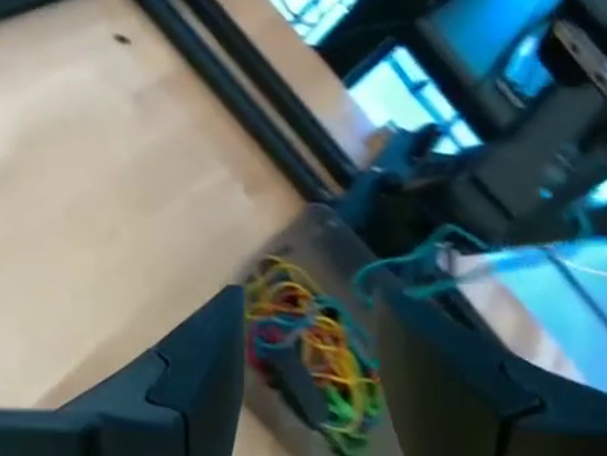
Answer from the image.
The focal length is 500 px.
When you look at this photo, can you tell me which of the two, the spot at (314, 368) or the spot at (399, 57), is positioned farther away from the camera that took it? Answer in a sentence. Between the spot at (314, 368) and the spot at (399, 57), the more distant from the lens is the spot at (399, 57).
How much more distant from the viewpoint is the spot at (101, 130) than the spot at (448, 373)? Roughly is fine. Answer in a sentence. The depth of the spot at (101, 130) exceeds that of the spot at (448, 373) by 0.31m.
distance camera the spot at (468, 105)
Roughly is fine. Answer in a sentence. The spot at (468, 105) has a depth from the camera of 0.69m.
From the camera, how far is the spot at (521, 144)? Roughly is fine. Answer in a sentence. From the lens, the spot at (521, 144) is about 0.41m away.
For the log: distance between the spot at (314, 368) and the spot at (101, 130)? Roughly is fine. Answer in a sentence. The segment joining the spot at (314, 368) and the spot at (101, 130) has a length of 0.25m.
